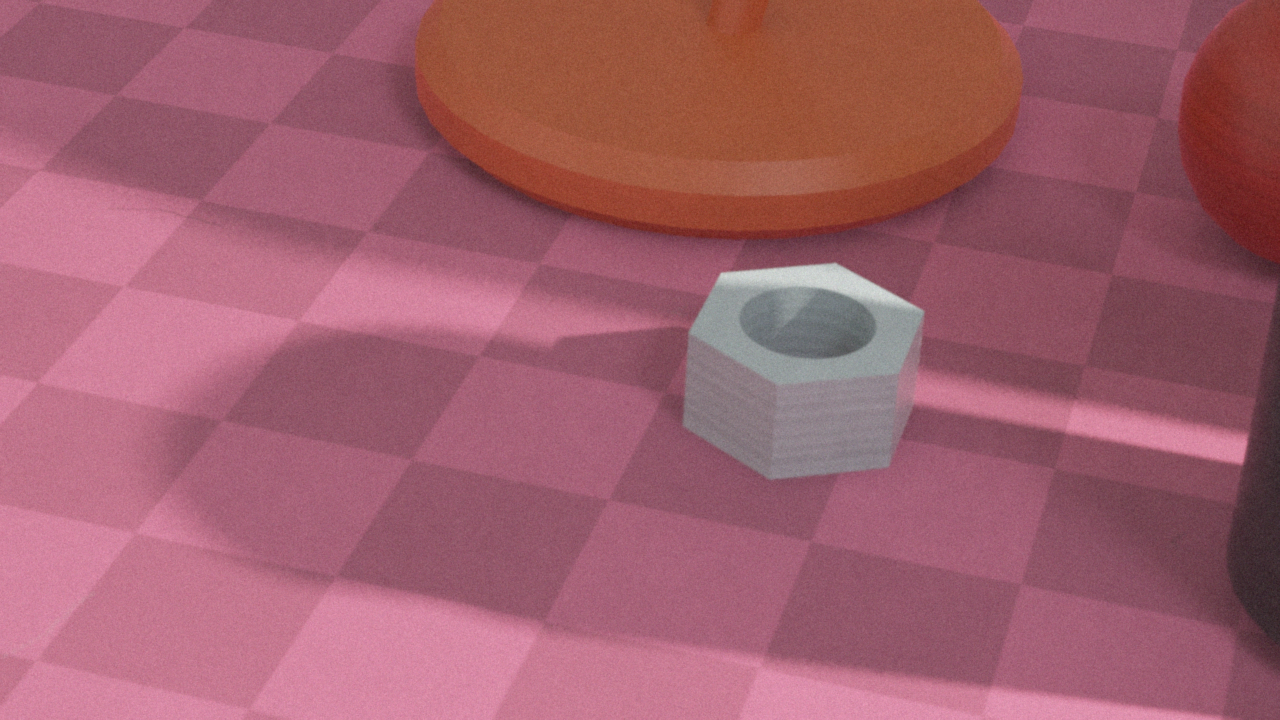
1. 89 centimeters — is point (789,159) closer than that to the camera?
Yes
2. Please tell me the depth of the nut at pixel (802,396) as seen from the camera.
48.1 centimeters
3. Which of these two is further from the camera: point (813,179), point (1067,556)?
Point (813,179)
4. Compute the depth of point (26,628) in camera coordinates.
44.5 centimeters
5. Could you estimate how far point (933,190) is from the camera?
56.8 centimeters
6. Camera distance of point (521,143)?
56.2 centimeters
